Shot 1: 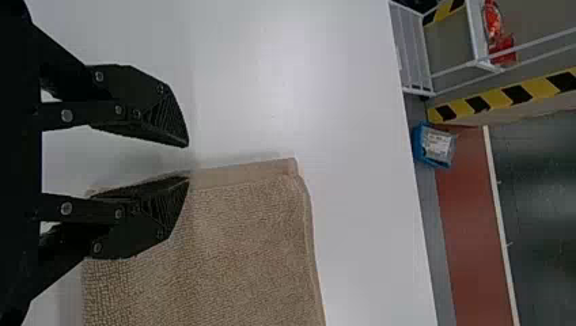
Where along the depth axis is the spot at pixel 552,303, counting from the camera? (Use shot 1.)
It's about 282.7 cm away.
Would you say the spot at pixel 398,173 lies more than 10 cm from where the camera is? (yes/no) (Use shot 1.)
yes
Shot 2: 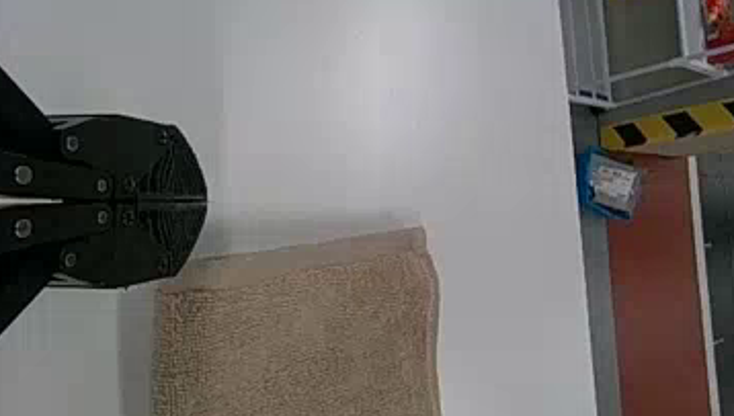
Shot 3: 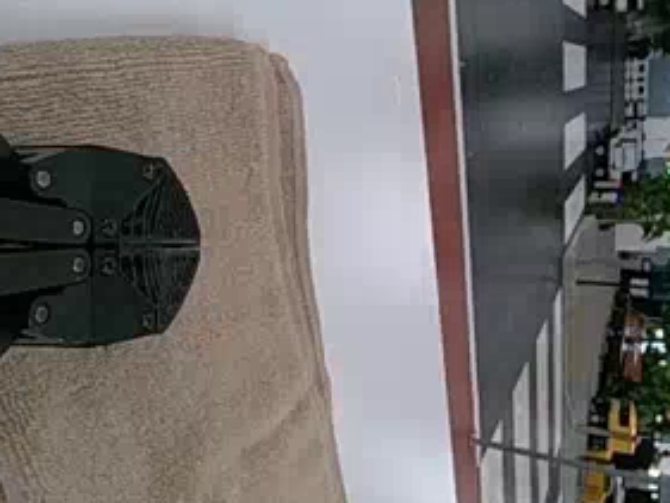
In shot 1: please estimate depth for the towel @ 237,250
It's roughly 22.8 cm from the lens.
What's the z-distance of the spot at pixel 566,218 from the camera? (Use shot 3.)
Estimated at 613.3 cm.
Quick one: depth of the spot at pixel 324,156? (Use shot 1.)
The depth is 29.6 cm.
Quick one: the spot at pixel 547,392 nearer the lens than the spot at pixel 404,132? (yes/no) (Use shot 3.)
no
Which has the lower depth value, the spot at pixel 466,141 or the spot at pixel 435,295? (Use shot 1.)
The spot at pixel 435,295 sits closer.
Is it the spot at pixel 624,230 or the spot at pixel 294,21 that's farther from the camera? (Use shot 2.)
The spot at pixel 624,230, by depth.
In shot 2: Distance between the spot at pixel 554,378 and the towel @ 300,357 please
Looks like 23.5 cm.
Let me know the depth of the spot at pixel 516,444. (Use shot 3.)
433.3 cm, roughly.
